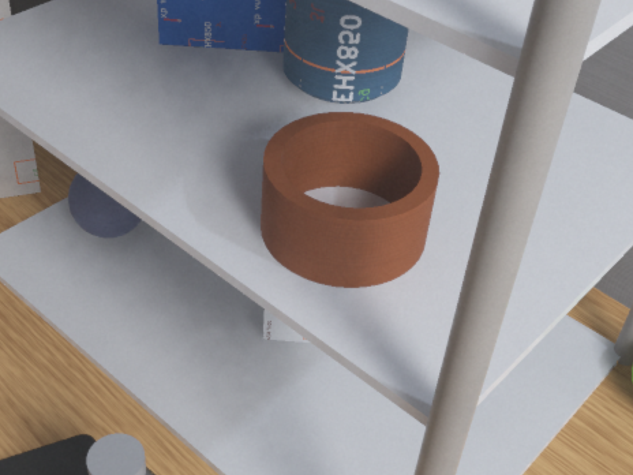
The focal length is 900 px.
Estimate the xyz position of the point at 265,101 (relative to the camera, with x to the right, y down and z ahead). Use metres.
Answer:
(-0.034, -0.092, 0.606)

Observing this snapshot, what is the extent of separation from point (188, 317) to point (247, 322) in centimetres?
4.7

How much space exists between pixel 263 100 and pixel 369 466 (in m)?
0.261

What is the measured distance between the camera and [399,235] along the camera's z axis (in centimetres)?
46.5

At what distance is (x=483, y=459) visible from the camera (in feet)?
2.089

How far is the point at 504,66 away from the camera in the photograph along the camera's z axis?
0.299 meters

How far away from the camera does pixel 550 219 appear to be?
536mm

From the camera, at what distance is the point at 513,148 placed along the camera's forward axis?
11.83 inches

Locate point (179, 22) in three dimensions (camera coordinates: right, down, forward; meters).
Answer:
(-0.098, -0.153, 0.638)

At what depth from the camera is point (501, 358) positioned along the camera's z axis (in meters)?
0.453

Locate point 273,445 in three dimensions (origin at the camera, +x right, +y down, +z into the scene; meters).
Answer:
(-0.030, 0.145, 0.632)

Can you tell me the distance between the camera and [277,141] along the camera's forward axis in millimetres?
493

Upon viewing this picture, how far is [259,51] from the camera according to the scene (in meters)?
0.653

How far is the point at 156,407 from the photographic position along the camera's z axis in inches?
25.50
